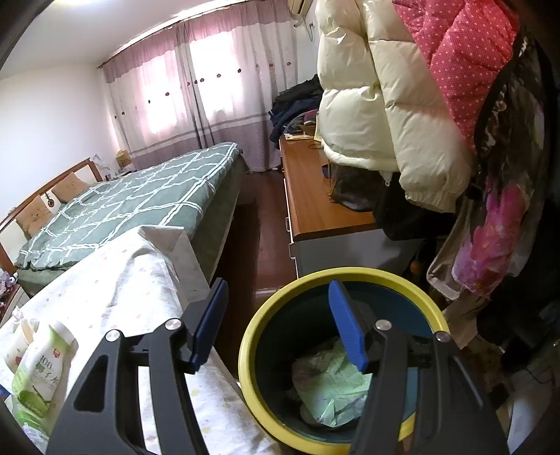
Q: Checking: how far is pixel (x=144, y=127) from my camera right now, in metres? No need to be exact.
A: Maybe 2.45 m.
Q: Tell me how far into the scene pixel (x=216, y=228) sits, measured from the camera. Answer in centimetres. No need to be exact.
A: The depth is 116 cm.
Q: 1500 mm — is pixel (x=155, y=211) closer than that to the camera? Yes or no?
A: yes
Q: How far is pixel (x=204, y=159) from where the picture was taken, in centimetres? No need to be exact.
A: Roughly 161 cm from the viewpoint.
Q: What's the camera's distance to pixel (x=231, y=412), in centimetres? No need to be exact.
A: The camera is 12 cm from pixel (x=231, y=412).
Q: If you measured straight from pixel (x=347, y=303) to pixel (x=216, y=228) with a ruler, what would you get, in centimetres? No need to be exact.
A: Somewhere around 113 cm.
